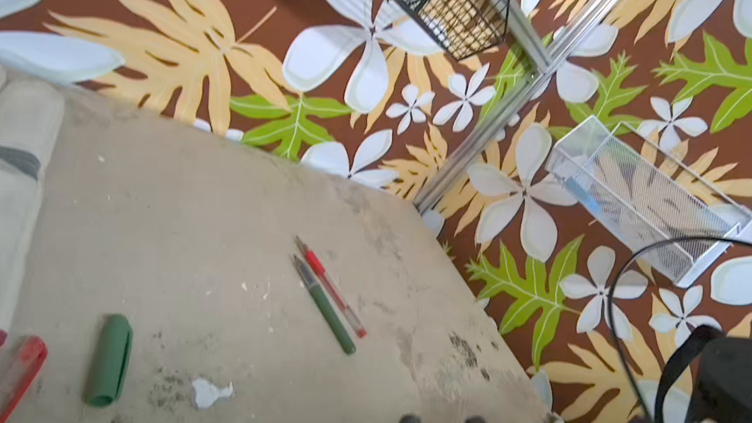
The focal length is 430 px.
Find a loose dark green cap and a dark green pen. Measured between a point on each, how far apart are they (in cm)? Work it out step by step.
Loose dark green cap: at (110, 360), depth ≈ 26.6 cm
Dark green pen: at (326, 309), depth ≈ 45.5 cm
Difference across the image ≈ 8.6 cm
Depth difference = 45.5 - 26.6 = 18.9 cm
Total distance = sqrt(difference across the image^2 + depth difference^2) = sqrt(8.6^2 + 18.9^2) = 20.8 cm
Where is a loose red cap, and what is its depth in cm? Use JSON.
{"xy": [20, 379], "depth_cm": 23.5}
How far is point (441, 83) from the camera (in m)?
0.775
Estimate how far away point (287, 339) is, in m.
0.398
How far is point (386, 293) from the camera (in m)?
0.580
